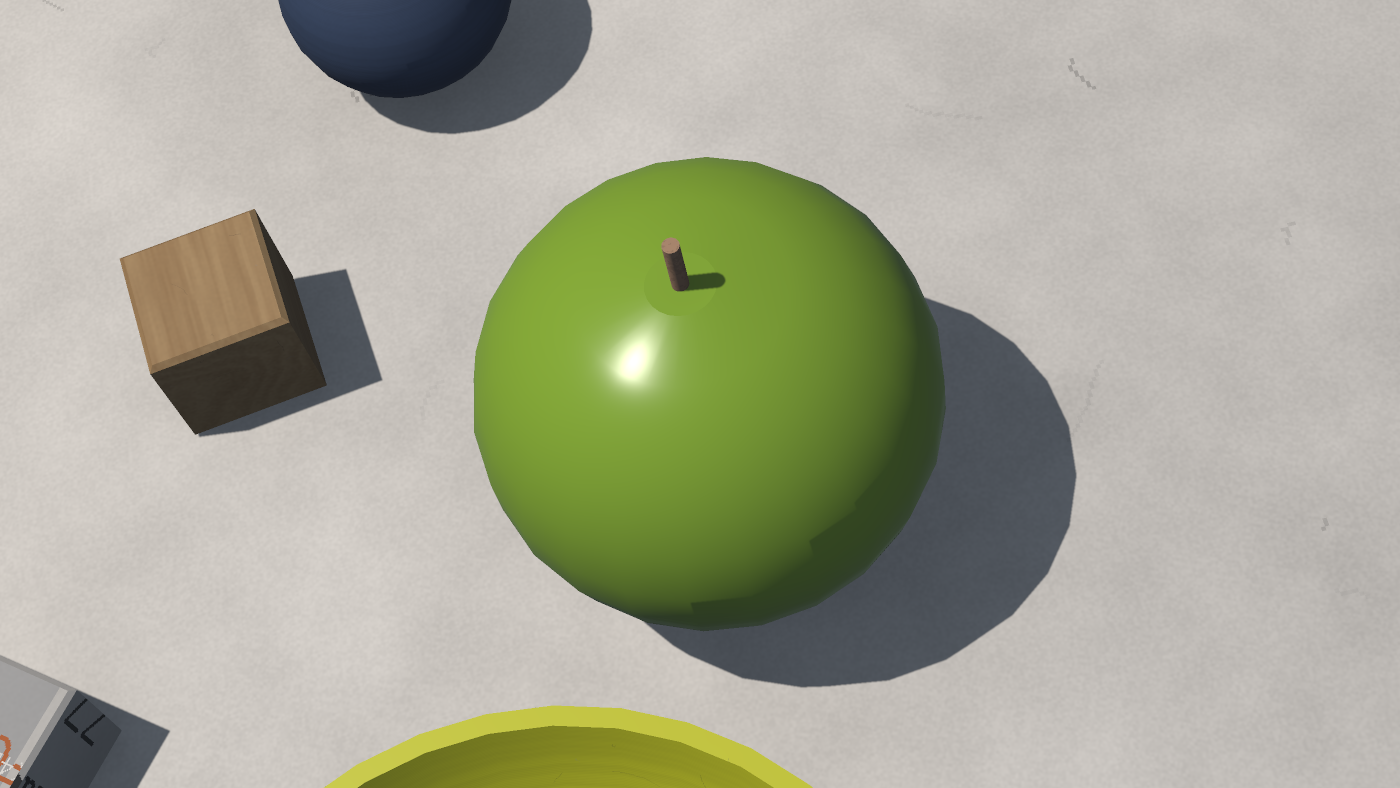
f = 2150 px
Check whether the distance from the camera to the surface at (159,320) is below 80 centimeters. Answer in JSON.
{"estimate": true}

How far is the cube seen at (222,322) from the surface at (345,290) (centimetres)? Answer in JSON.
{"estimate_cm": 3.3}

Along the viewing direction, how far away is the surface at (466,437) (centimetres)? Answer in JSON.
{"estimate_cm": 36.6}

